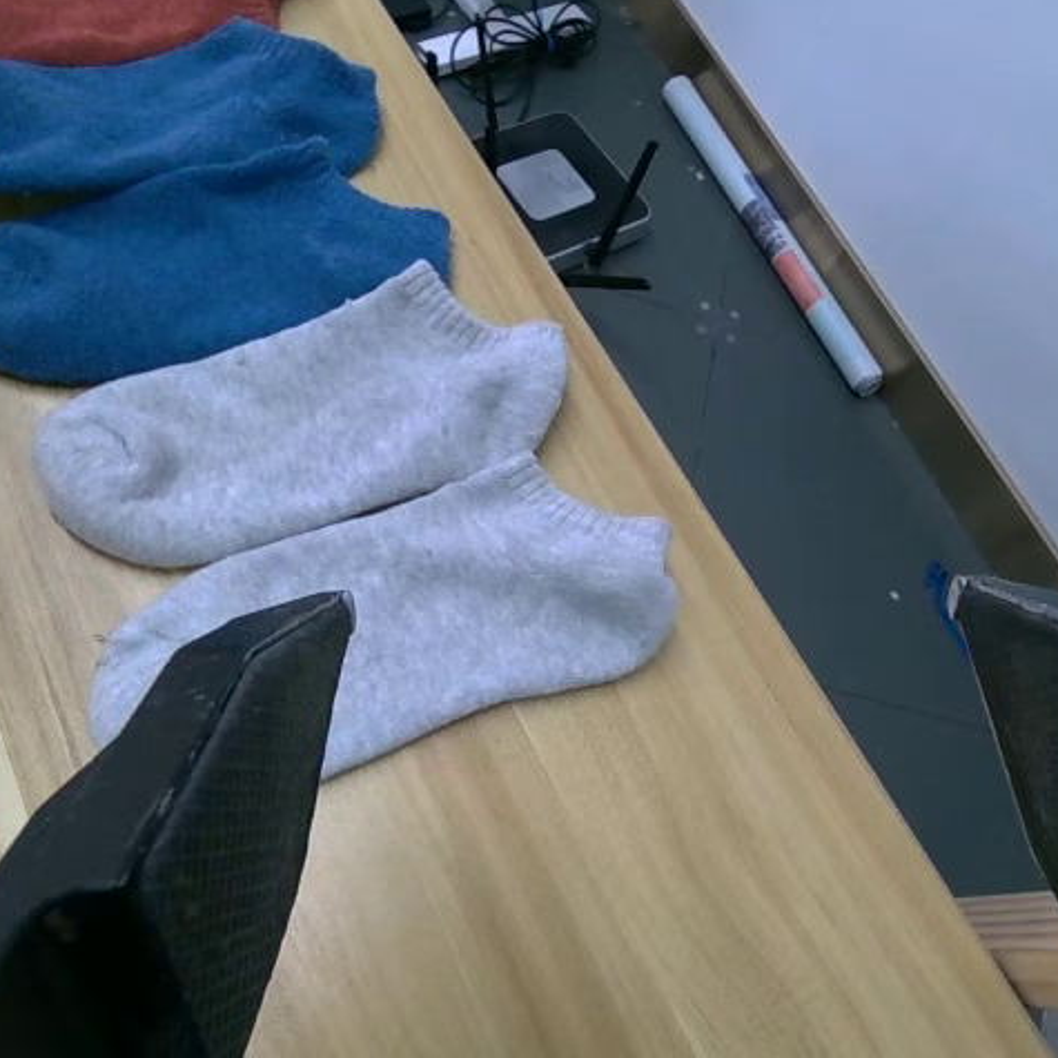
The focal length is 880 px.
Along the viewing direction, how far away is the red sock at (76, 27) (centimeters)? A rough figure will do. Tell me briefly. Somewhere near 39 cm.
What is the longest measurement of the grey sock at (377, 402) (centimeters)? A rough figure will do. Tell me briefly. Looks like 20 cm.
